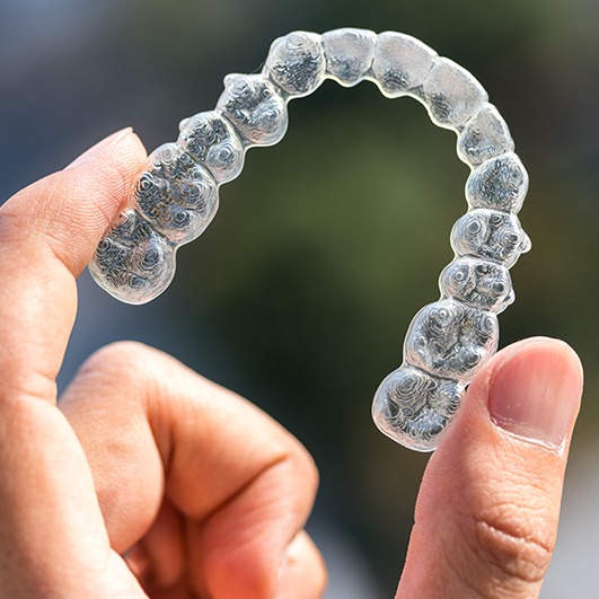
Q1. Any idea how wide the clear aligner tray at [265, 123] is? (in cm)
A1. About 5.4 cm, judging by the image.

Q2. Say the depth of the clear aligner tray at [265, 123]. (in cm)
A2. 17.5 cm from the camera.

